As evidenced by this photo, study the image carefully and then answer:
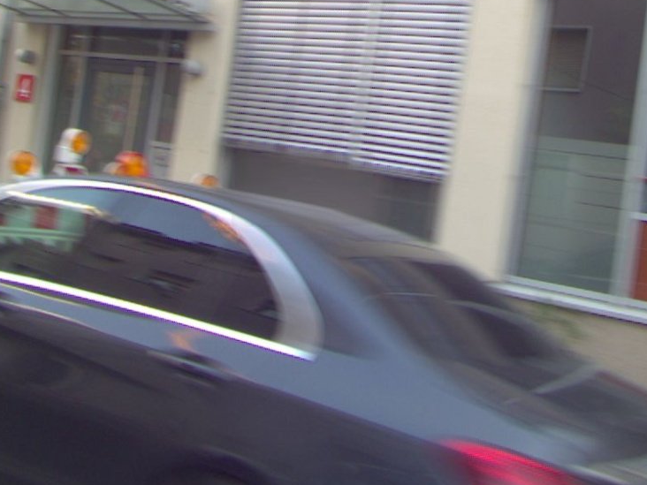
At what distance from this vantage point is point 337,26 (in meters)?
7.86

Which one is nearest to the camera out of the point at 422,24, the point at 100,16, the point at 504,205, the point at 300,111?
the point at 504,205

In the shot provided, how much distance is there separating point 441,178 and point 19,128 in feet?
18.0

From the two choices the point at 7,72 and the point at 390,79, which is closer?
the point at 390,79

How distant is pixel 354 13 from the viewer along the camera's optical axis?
306 inches

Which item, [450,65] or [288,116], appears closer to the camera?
[450,65]

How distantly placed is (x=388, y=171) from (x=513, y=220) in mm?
1170

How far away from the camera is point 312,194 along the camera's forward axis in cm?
817

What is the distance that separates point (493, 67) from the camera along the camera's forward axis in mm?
6930

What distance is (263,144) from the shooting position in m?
8.29

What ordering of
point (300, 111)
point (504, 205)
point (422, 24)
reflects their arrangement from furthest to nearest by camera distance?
point (300, 111) → point (422, 24) → point (504, 205)

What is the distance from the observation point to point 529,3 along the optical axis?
268 inches

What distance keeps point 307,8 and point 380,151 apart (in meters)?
1.58

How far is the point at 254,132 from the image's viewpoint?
8334 mm

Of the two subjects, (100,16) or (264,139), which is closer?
(264,139)

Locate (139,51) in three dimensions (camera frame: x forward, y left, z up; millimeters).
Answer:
(11483, 2420, 2433)

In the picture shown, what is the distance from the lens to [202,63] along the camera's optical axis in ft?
28.7

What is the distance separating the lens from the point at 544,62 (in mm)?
6967

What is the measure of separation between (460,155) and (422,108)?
57 cm

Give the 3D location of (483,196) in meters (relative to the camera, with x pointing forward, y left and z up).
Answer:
(7.00, -1.30, 0.36)

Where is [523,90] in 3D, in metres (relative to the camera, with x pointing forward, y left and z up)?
(6.90, -1.62, 1.18)

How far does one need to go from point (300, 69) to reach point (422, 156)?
156 centimetres

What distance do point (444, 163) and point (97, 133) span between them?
14.7 ft
